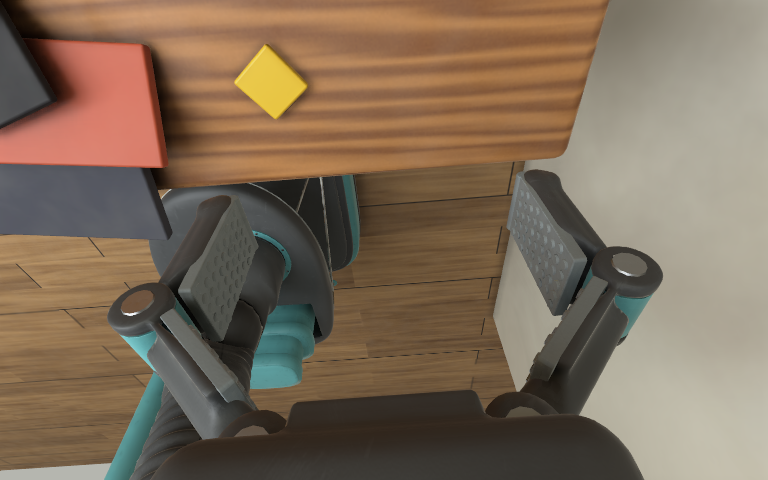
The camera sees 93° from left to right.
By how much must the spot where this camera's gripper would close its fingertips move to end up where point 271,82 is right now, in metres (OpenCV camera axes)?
(-0.072, -0.092, 0.105)

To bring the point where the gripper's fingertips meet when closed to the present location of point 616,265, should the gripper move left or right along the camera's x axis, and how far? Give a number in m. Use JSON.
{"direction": "right", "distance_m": 0.058}

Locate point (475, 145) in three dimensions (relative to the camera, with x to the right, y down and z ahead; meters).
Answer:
(0.071, -0.073, 0.283)

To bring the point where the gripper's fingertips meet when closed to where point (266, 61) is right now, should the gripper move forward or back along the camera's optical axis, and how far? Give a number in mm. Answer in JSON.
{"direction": "forward", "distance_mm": 97}

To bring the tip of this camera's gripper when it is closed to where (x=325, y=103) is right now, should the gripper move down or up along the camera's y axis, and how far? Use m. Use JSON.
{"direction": "up", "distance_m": 0.084}

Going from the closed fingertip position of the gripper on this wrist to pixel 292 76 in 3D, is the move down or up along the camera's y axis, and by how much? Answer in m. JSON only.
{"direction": "up", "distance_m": 0.095}

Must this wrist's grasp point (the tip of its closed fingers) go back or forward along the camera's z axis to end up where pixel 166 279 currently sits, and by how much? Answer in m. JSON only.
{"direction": "back", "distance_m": 0.037}

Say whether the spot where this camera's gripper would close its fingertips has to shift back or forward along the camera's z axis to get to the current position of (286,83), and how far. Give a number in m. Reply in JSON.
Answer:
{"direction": "forward", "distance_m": 0.106}

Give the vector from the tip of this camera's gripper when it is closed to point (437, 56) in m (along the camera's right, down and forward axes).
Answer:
(0.037, -0.108, 0.104)

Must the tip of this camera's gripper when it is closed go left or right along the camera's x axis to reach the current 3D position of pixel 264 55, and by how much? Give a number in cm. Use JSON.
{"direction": "left", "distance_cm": 7.3}

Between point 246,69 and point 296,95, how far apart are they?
0.111 feet

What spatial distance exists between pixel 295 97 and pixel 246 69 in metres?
0.03

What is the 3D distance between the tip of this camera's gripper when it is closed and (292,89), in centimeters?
15.2

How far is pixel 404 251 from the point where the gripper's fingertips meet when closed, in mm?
1190

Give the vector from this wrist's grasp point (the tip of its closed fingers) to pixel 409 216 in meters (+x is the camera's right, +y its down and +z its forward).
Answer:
(0.086, -0.066, 1.081)

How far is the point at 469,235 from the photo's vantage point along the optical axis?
128.2 cm

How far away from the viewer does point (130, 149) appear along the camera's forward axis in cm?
24.2

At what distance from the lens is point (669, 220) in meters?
0.55

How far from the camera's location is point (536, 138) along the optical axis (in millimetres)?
281

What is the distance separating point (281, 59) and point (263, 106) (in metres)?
0.03
